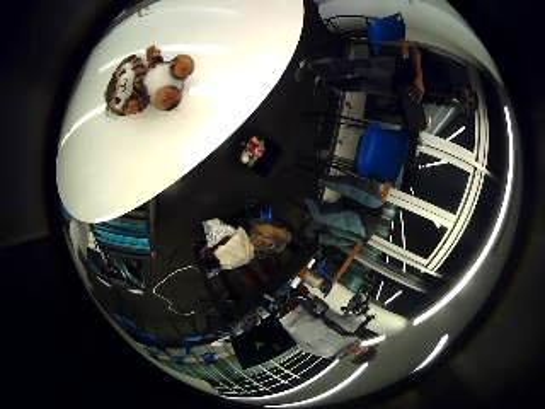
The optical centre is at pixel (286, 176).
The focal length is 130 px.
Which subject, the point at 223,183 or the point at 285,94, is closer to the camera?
the point at 223,183

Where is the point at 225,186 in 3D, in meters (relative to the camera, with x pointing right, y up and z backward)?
(-0.560, -0.124, -1.031)

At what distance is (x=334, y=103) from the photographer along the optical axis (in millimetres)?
1852

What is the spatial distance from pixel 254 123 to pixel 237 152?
301mm

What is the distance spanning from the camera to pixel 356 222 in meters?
0.919

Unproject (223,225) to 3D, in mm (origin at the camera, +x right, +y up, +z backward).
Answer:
(-519, -422, -884)

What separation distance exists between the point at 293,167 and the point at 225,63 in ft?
4.729

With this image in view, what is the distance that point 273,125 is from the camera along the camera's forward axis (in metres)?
1.216

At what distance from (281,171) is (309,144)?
56.6 centimetres

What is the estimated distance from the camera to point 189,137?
0.657ft

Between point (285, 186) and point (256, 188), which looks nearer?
point (256, 188)

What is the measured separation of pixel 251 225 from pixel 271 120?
99.6cm

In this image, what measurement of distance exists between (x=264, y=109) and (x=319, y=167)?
4.185ft

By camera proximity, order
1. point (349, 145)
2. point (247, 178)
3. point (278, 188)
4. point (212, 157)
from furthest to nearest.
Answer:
point (349, 145)
point (278, 188)
point (247, 178)
point (212, 157)

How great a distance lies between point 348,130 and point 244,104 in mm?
2205

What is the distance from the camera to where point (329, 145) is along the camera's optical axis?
6.891ft

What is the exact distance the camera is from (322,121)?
1.773 m

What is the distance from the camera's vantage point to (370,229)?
0.877 metres

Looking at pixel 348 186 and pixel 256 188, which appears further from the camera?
pixel 256 188

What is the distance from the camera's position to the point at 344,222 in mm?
951

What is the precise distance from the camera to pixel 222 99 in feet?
0.719

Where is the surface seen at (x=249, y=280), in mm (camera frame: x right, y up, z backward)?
(-390, -1048, -954)

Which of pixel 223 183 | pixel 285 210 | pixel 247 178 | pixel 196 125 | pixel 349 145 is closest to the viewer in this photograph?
pixel 196 125
